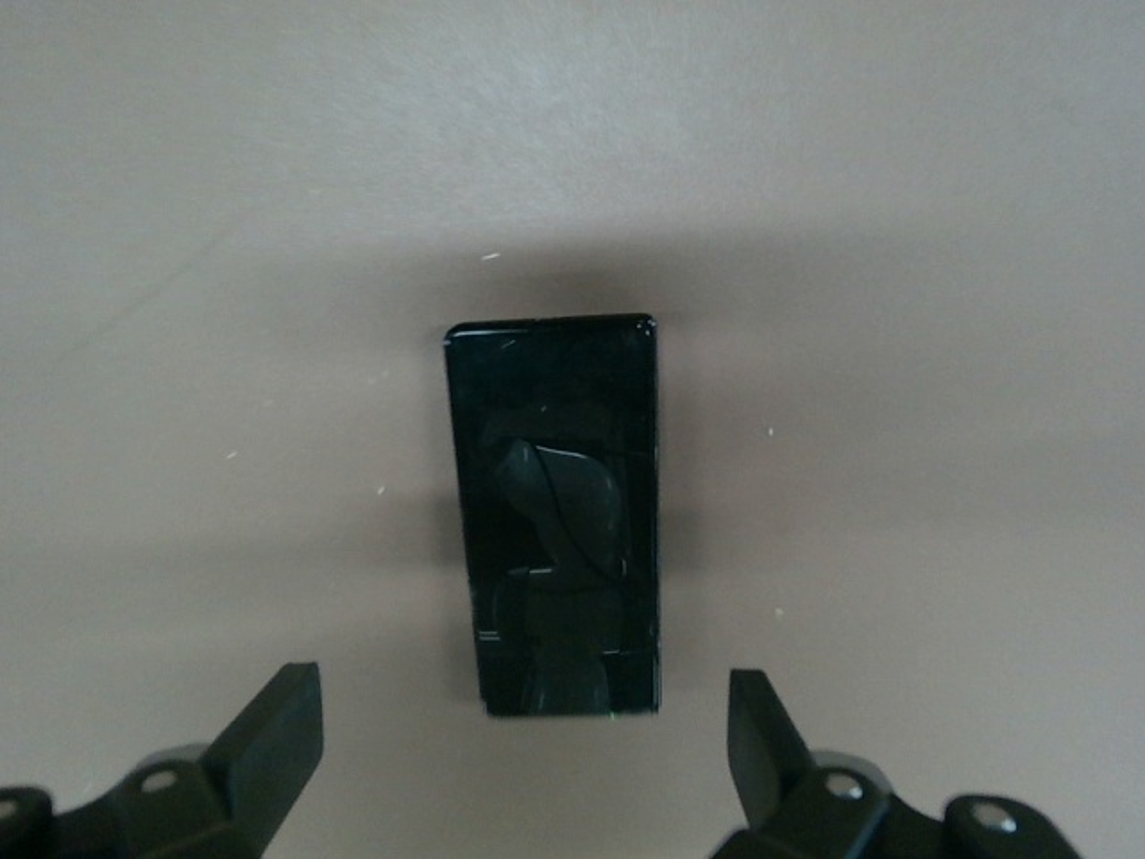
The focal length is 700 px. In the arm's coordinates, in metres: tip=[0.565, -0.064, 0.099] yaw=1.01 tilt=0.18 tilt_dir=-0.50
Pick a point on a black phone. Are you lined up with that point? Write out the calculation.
Black phone: pixel (550, 394)
Going straight down, the gripper lands at: (541, 527)
Error right in the picture ≈ 0.004 m
Error up in the picture ≈ 0.050 m
Picture right, in the arm's axes = (cos(yaw), sin(yaw)) = (cos(1.01), sin(1.01)) = (0.532, 0.847)
Picture up, in the arm's axes = (-sin(yaw), cos(yaw)) = (-0.847, 0.532)
Move = error right × picture right + error up × picture up = 0.004 × (0.532, 0.847) + 0.050 × (-0.847, 0.532) = (-0.040, 0.030) m
Goal = tip + move = (0.565, -0.064) + (-0.040, 0.030) = (0.525, -0.034) m
Distance to move = √((-0.040)² + 0.030²) = 0.050 m
Lined up (within 0.02 m)? 0.050 ≥ 0.02, so no
